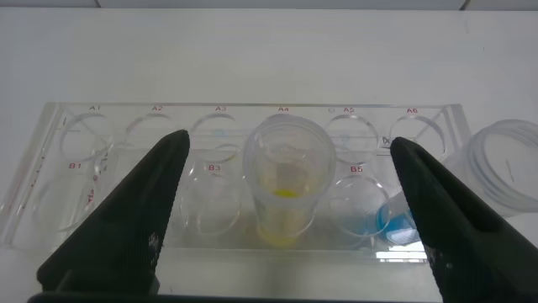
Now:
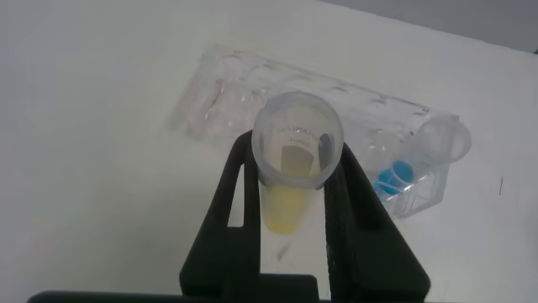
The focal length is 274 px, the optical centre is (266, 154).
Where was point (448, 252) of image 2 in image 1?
hidden
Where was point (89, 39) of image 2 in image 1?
out of view
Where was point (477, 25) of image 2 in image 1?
out of view
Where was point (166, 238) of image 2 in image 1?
out of view
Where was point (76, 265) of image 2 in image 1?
out of view
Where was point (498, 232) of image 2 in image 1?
out of view
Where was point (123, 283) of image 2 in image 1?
out of view
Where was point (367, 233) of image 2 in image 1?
on the gripper
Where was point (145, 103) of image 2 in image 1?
out of view
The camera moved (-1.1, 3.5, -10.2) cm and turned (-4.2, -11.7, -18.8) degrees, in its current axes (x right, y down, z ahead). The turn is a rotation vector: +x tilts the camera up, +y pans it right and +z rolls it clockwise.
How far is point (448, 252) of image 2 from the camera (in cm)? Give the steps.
Same point in image 1: hidden, so can't triangulate
Depth by eye ≈ 25.9 cm
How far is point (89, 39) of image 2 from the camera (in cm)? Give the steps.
Same point in image 1: out of view, so can't triangulate
Depth by eye ≈ 39.4 cm
